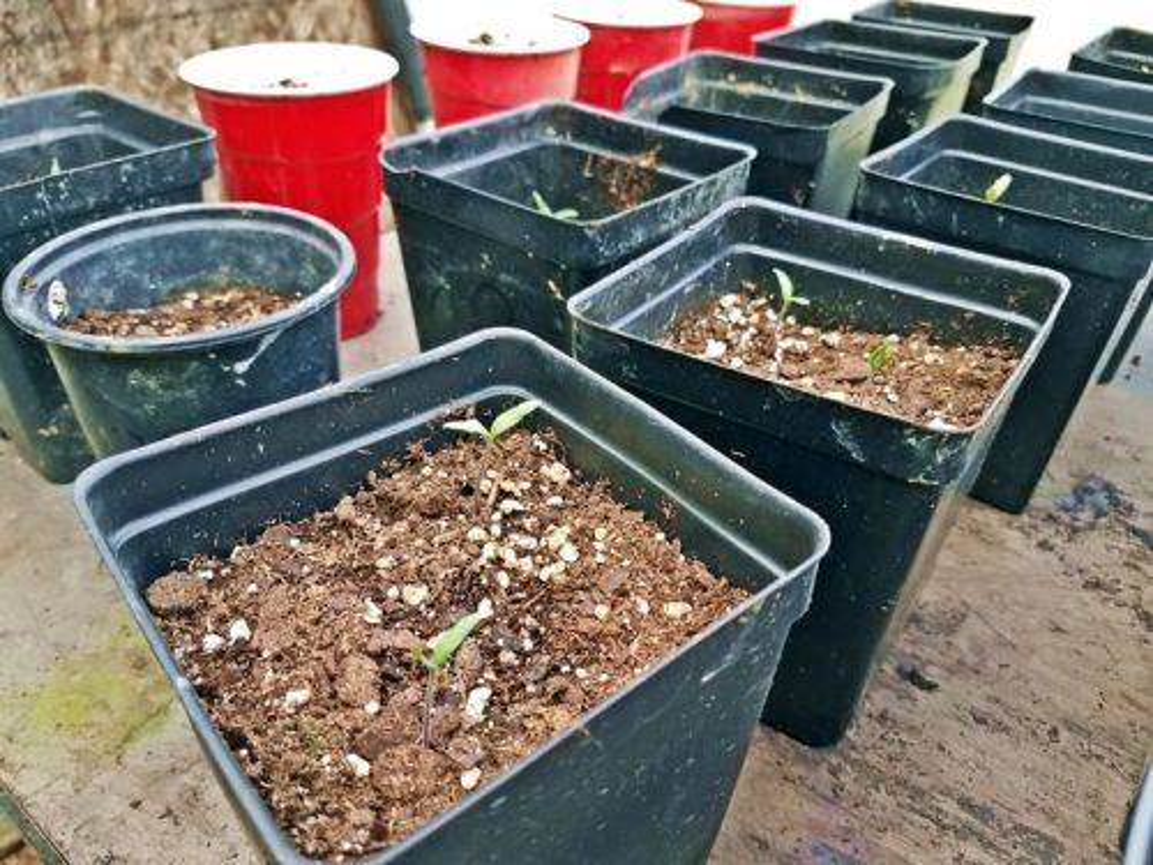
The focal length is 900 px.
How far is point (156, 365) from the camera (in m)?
0.298
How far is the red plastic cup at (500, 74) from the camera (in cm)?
44.7
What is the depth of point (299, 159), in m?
0.418
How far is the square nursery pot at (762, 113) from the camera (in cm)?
44.8
